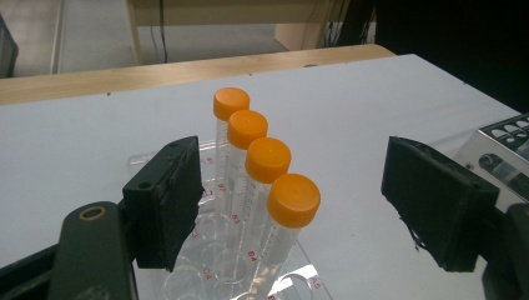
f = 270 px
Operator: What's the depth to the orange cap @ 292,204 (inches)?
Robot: Close to 4.2 inches.
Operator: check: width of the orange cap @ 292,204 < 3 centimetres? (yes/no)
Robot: yes
